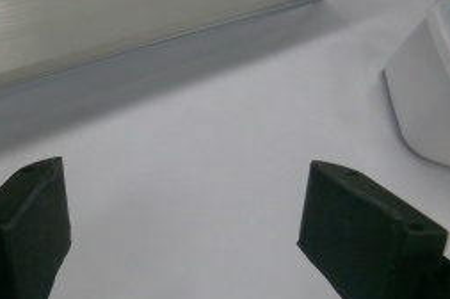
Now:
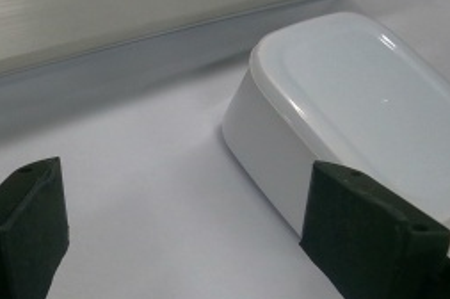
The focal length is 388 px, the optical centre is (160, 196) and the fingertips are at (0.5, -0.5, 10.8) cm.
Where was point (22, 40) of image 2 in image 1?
[7, 57]
